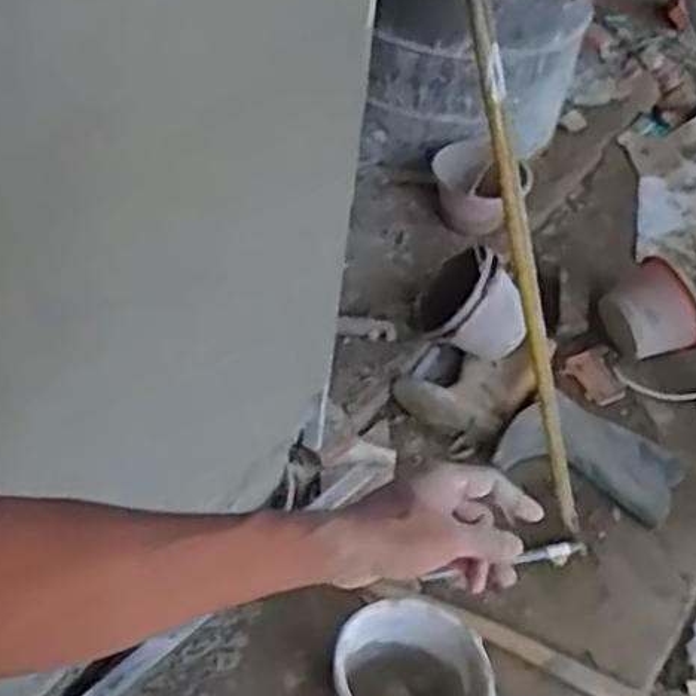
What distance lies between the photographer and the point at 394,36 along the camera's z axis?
2105 mm

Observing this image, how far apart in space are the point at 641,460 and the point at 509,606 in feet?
1.483

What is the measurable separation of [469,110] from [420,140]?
0.498ft

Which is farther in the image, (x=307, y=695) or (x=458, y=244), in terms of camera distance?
(x=458, y=244)

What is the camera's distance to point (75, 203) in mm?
793

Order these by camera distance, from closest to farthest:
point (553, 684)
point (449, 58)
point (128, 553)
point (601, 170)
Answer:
1. point (128, 553)
2. point (553, 684)
3. point (449, 58)
4. point (601, 170)

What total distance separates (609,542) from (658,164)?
1.266m

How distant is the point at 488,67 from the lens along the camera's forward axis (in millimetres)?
1273

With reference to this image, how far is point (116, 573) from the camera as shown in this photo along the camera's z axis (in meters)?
0.503

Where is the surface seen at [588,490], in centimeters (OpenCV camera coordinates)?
(49.0, 28.8, 189.0)

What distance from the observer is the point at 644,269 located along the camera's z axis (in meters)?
2.107

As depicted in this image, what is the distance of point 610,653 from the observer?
167.0cm

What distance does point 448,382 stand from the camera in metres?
2.047

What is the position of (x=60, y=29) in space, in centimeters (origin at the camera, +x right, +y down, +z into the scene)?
(-21.5, -23.8, 66.6)

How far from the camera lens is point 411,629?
144.7 centimetres

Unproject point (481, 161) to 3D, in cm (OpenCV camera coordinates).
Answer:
(32.4, -45.6, 221.1)

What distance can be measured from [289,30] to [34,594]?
96.7 cm

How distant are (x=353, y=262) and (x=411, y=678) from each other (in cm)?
102.4

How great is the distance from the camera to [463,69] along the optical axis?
84.67 inches

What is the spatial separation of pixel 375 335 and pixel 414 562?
4.641 feet

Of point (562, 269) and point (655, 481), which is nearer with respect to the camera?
point (655, 481)

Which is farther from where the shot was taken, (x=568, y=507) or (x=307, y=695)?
(x=568, y=507)

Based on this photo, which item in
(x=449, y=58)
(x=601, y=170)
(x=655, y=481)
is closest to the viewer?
(x=655, y=481)
